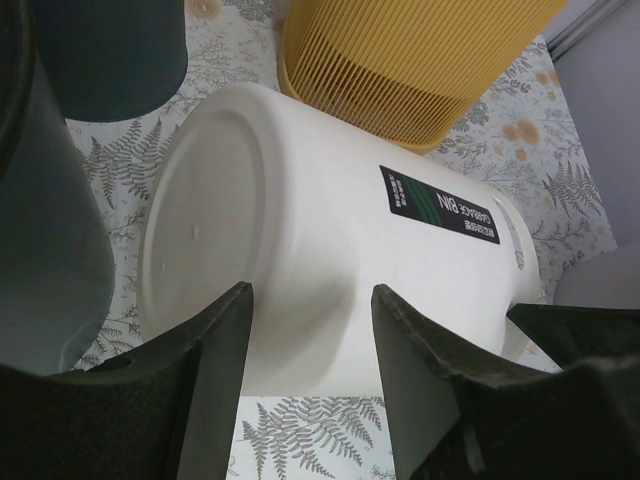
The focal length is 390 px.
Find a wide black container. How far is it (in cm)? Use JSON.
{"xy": [114, 54], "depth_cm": 32.2}
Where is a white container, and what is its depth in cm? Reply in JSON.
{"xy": [272, 199], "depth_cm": 15.4}
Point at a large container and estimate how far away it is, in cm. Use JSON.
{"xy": [58, 305], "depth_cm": 22.1}
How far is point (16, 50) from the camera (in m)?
0.119
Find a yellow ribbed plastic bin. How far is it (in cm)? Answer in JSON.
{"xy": [398, 69], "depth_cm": 38.1}
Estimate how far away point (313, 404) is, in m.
0.366
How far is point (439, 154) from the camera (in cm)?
52.8
